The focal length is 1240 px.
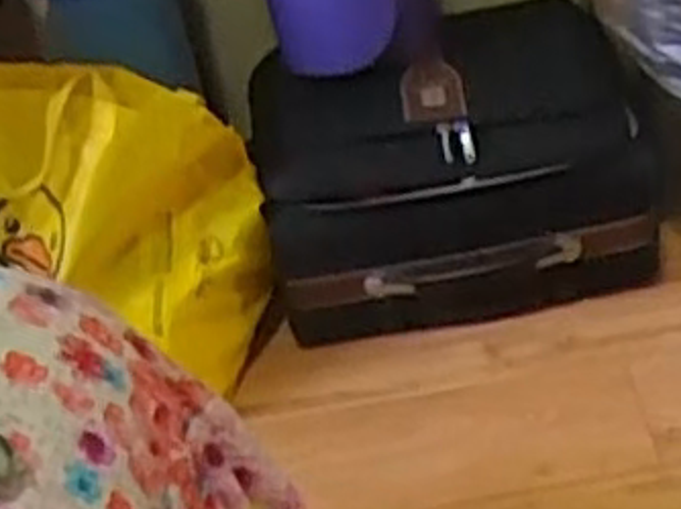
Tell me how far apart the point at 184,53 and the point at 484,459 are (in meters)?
0.584

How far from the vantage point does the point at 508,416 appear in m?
1.306

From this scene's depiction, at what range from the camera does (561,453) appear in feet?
4.059

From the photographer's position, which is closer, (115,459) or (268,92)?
(115,459)

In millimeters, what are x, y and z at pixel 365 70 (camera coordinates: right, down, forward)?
(29, -209, 1428)

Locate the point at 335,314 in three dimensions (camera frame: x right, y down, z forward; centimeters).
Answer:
(-0.6, 6.7, 139.4)

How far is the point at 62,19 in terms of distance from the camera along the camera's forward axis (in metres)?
1.386

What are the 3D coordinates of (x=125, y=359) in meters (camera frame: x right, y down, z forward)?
(-0.136, 0.067, 0.794)

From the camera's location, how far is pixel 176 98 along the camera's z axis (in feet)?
4.392

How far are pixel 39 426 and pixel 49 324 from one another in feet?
0.309

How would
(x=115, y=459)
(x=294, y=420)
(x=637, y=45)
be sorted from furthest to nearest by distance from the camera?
(x=637, y=45) → (x=294, y=420) → (x=115, y=459)

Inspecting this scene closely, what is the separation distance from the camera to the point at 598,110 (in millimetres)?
1397

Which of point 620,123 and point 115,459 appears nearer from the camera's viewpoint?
point 115,459

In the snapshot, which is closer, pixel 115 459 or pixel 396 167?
pixel 115 459

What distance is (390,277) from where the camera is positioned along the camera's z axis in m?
1.374

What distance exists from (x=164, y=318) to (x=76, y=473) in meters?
0.647

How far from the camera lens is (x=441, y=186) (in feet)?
4.430

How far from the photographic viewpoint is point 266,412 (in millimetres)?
1331

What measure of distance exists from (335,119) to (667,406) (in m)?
0.477

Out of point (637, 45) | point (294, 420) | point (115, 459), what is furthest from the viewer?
point (637, 45)

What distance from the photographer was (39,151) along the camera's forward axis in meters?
1.317

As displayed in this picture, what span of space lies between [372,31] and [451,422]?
44.4 centimetres

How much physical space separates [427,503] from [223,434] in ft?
1.201
